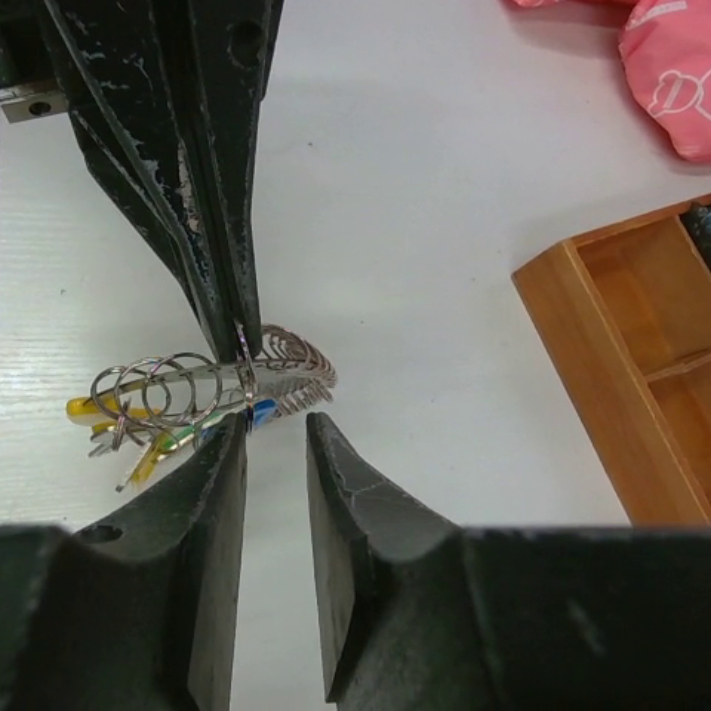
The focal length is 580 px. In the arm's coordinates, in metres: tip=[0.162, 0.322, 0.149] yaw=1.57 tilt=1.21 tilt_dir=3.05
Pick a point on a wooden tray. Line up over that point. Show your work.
Wooden tray: at (651, 351)
Where the gripper would land: (208, 478)
Error right in the image ≈ 0.275 m
Error up in the image ≈ 0.084 m
Image right, in the arm's axes = (cos(yaw), sin(yaw)) = (cos(1.57), sin(1.57)) = (0.001, 1.000)
Image up, in the arm's axes = (-sin(yaw), cos(yaw)) = (-1.000, 0.001)
Move = error right × image right + error up × image up = 0.275 × (0.001, 1.000) + 0.084 × (-1.000, 0.001) = (-0.084, 0.275) m
New position = tip + move = (0.162, 0.322) + (-0.084, 0.275) = (0.078, 0.597) m
Length of the move = √((-0.084)² + 0.275²) = 0.288 m
Lined up before moving (within 0.02 m)? 0.288 ≥ 0.02, so no
